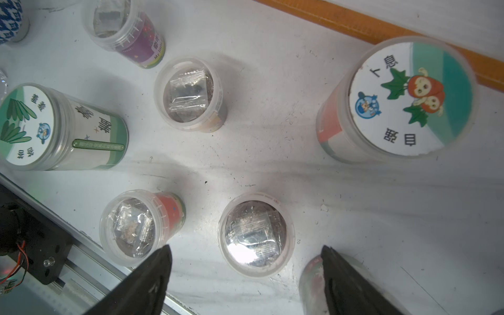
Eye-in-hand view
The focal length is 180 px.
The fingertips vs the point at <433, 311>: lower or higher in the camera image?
Higher

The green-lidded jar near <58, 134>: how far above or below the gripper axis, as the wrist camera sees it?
0.030 meters up

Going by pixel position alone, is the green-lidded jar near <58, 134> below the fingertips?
No

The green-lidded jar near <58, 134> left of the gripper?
Yes

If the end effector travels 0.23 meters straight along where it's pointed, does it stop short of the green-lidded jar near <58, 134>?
No

